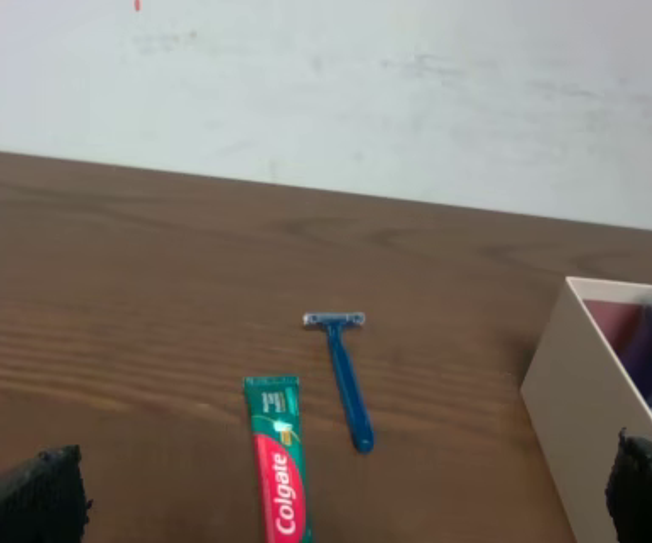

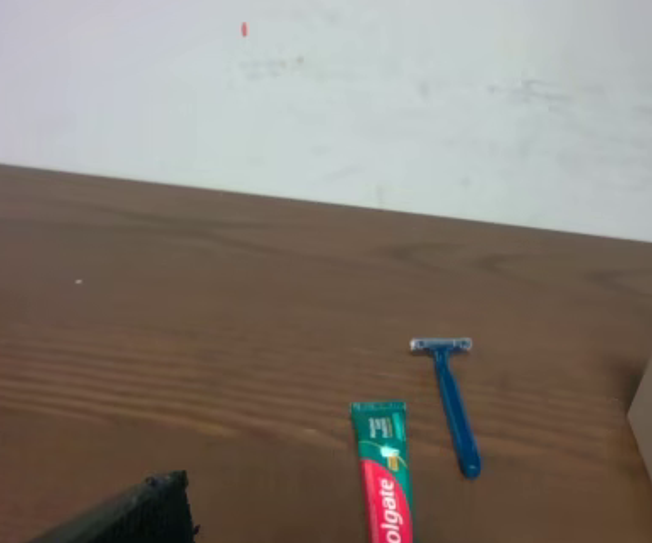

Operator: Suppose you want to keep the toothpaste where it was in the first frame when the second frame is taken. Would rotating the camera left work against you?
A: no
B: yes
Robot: B
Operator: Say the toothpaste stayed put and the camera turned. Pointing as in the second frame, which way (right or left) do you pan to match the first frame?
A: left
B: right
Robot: B
